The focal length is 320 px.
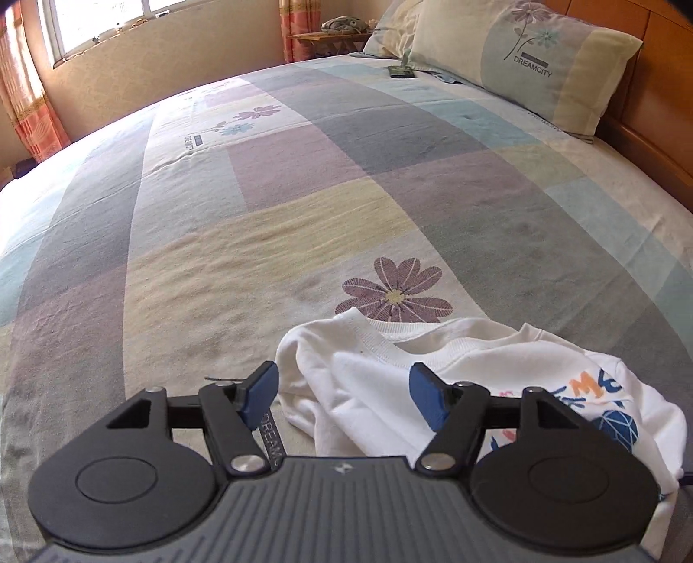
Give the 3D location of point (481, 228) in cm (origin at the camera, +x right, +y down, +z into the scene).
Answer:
(16.3, -7.6, 35.1)

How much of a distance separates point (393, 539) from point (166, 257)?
38.2 cm

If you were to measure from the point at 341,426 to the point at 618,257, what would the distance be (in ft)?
1.379

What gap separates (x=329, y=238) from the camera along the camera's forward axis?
0.351m

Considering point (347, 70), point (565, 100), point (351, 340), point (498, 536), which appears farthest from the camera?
point (347, 70)

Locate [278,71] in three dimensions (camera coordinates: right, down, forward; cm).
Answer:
(-24.6, -84.2, 100.3)

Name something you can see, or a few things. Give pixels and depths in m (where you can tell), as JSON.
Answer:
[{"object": "patchwork bedspread", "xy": [302, 208], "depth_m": 0.386}, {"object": "white sweatshirt", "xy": [476, 367]}, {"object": "wooden headboard", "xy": [650, 99]}]

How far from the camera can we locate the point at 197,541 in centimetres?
3.7

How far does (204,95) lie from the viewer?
876 millimetres

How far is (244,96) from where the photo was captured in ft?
2.549

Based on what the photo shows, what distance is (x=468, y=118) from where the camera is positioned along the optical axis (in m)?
0.569

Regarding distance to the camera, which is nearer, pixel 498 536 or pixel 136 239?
pixel 498 536

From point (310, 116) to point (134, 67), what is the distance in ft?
5.957

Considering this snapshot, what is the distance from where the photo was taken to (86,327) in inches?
11.11

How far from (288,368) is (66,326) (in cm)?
30.1

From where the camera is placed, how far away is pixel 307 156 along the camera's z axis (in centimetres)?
47.1

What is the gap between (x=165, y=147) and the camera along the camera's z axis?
564 millimetres

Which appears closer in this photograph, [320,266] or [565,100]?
[320,266]
